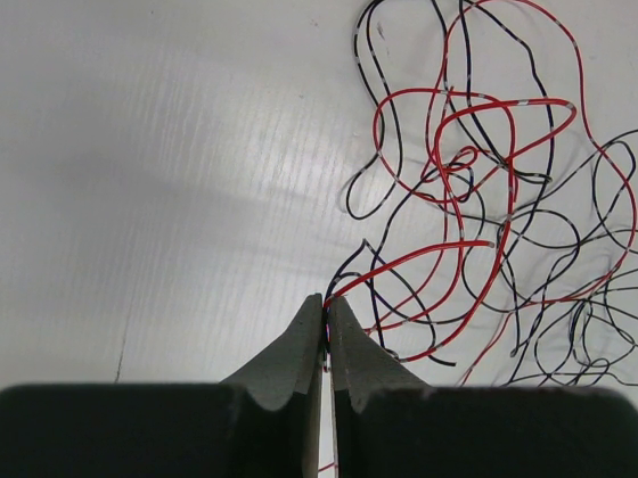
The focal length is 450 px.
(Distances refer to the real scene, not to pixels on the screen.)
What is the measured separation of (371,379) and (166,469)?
53 mm

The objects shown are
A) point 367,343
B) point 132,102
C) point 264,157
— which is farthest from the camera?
point 264,157

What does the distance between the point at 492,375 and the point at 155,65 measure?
0.915ft

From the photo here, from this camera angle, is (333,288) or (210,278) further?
(333,288)

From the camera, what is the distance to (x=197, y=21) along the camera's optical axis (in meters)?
0.20

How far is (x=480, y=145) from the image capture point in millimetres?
256

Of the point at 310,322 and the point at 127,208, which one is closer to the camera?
the point at 310,322

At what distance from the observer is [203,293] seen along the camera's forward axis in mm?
235

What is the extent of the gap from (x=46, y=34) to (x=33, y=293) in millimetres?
116

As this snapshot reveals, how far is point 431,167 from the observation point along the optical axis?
25.1 centimetres

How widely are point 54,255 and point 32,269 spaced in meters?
0.01

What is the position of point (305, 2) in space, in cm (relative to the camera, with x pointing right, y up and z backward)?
(-0.7, 11.0, -21.2)

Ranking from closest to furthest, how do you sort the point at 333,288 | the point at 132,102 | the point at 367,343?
the point at 367,343, the point at 132,102, the point at 333,288

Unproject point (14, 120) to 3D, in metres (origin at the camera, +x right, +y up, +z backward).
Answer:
(-0.131, 0.051, -0.193)

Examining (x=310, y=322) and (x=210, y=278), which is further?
(x=210, y=278)

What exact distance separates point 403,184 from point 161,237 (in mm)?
131

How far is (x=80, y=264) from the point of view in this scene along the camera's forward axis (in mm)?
215

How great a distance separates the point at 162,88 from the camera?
0.673 ft

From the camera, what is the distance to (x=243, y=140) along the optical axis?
0.723 feet

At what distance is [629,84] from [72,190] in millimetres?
319

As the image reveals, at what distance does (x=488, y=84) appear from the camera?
0.811 ft

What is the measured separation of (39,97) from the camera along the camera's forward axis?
0.634 ft

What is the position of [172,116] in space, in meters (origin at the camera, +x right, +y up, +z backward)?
(-0.069, 0.056, -0.209)
